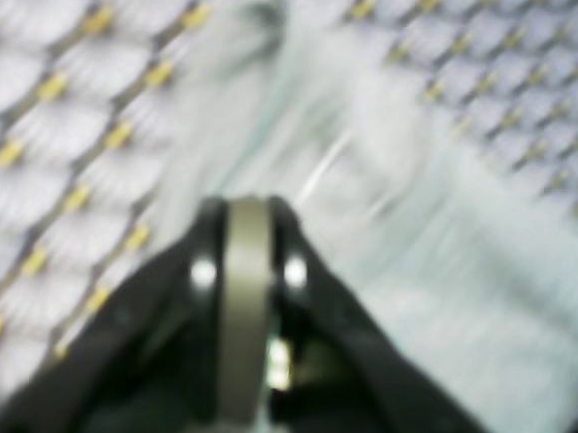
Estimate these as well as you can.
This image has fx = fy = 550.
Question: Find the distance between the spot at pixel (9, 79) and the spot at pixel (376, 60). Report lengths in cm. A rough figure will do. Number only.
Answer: 15

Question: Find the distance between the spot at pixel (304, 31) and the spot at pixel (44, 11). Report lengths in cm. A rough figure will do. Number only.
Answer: 9

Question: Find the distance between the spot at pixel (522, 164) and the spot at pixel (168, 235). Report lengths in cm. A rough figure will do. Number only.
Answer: 20

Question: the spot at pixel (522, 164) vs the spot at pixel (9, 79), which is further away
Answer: spot at pixel (522, 164)

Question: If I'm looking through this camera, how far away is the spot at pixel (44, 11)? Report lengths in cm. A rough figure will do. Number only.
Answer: 17

